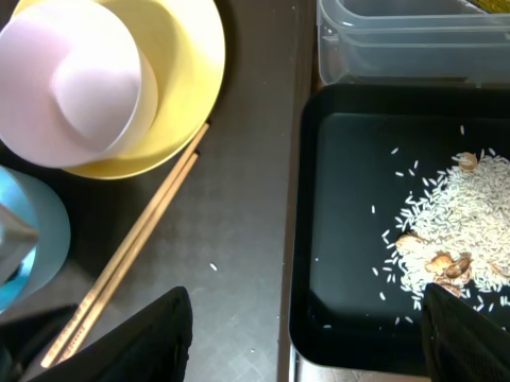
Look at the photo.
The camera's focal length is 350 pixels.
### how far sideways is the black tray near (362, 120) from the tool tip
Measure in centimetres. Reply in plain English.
Measured left/right from the fingertips, the black tray near (362, 120) sits 4.7 cm right.

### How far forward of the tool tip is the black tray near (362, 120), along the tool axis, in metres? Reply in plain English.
Along the tool axis, the black tray near (362, 120) sits beyond the tool tip by 0.192 m.

